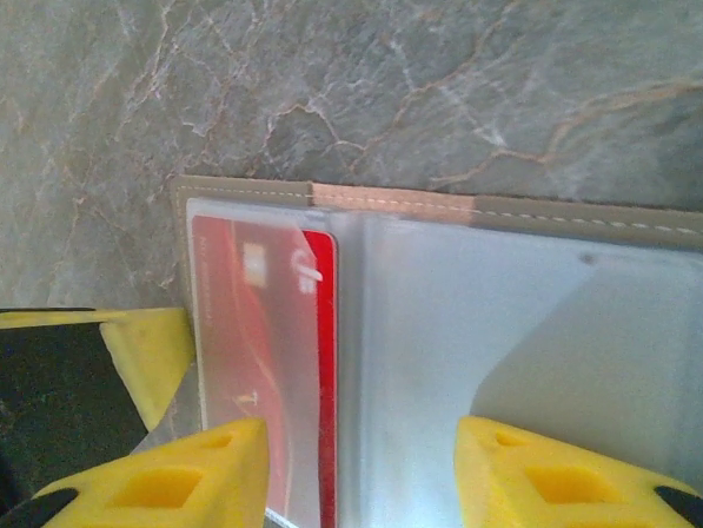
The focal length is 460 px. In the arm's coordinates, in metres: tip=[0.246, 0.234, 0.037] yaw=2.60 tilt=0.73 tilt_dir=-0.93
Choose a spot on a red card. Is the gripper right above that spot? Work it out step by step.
Red card: at (262, 363)
Where the gripper would land: (410, 404)
Offset right in the picture ~ -0.046 m
Offset up in the picture ~ -0.001 m
Picture right, in the arm's axes = (cos(yaw), sin(yaw)) = (cos(2.60), sin(2.60)) = (-0.857, 0.516)
Picture up, in the arm's axes = (-sin(yaw), cos(yaw)) = (-0.516, -0.857)
Move = offset right * picture right + offset up * picture up = -0.046 * (-0.857, 0.516) + (-0.001) * (-0.516, -0.857) = (0.040, -0.023) m
Goal = tip + move = (0.246, 0.234) + (0.040, -0.023) = (0.286, 0.211) m
Length of the move = sqrt(0.040**2 + (-0.023)**2) = 0.046 m
Lined up (within 0.02 m)? 0.046 >= 0.02, so no
